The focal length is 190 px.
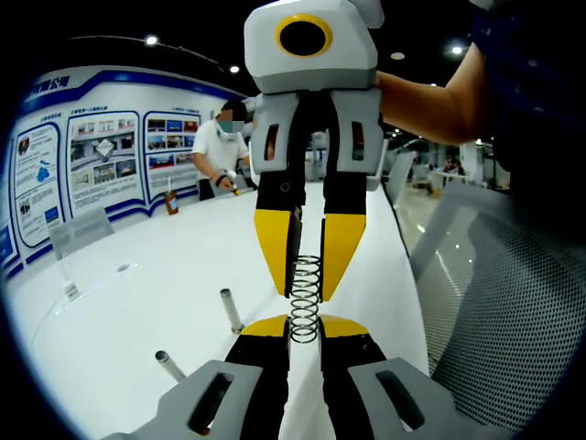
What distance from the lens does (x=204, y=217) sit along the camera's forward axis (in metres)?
0.728

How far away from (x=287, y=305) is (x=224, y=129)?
4.562ft

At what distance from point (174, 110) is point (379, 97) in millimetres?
2706

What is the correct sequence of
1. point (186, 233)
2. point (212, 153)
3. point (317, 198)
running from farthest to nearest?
point (212, 153)
point (317, 198)
point (186, 233)

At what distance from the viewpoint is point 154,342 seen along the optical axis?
0.154 metres

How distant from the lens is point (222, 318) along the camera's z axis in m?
0.212

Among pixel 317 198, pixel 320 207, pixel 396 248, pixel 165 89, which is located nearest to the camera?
pixel 396 248

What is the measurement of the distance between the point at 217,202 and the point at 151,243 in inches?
24.73

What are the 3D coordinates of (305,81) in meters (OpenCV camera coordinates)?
(0.004, -0.086, 0.093)

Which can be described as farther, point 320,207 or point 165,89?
point 165,89

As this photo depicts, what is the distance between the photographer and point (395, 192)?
109.4cm

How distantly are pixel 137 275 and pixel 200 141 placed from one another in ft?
3.794

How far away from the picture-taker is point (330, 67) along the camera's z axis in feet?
0.260

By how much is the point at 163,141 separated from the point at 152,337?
2.422 m

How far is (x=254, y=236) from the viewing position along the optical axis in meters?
0.488

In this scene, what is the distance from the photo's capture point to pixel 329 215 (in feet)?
0.299

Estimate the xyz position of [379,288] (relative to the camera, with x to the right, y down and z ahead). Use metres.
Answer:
(0.116, 0.091, 0.254)

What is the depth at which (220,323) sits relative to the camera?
8.01 inches

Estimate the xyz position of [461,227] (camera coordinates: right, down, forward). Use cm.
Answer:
(25.5, 0.4, 22.6)

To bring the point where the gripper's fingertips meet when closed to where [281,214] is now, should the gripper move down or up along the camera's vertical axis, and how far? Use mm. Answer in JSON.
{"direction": "up", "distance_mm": 64}

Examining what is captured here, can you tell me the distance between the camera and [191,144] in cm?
216.2

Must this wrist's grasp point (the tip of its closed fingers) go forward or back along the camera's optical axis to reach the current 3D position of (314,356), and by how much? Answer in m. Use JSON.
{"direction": "forward", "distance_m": 0.044}

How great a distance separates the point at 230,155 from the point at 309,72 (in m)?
1.451

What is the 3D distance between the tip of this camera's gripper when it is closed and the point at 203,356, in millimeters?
136

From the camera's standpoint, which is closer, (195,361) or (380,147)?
(380,147)

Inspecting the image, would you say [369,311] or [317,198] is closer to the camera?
[369,311]

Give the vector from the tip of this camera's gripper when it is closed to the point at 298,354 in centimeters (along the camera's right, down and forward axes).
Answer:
(-0.4, 6.9, 4.7)
